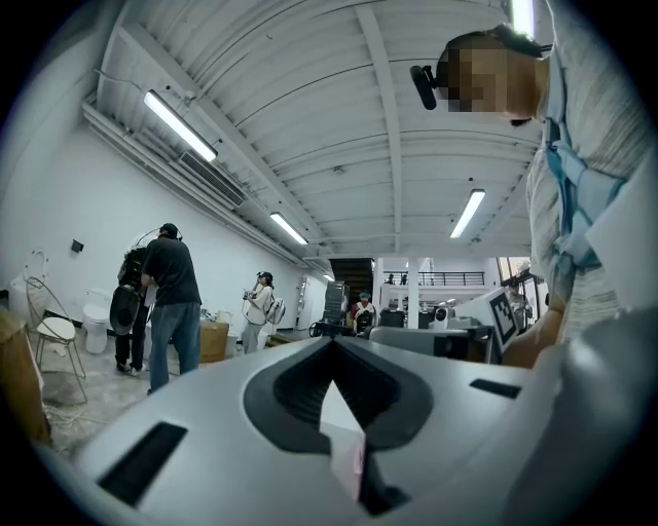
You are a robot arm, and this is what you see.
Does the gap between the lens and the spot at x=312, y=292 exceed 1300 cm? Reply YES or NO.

NO

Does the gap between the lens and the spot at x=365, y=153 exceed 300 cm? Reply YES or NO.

NO

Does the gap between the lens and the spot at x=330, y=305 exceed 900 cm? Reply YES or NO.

NO

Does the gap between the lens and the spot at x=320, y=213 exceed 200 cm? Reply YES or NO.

YES

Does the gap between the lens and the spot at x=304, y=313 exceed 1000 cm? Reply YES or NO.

NO

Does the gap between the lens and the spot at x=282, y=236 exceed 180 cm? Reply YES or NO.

YES

